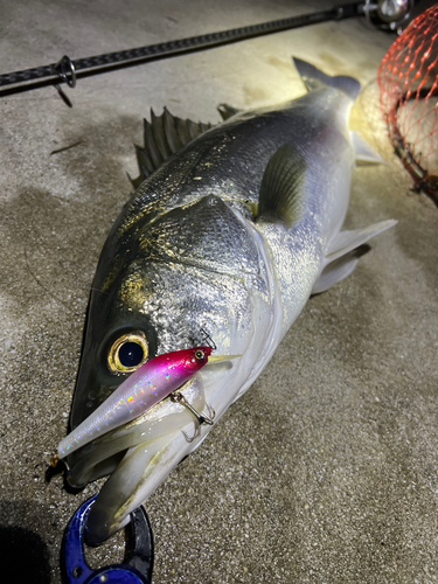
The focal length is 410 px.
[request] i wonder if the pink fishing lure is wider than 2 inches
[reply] no
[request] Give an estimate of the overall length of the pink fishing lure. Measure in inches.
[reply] about 3.9 inches
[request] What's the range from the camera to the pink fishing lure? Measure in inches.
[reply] about 8.6 inches
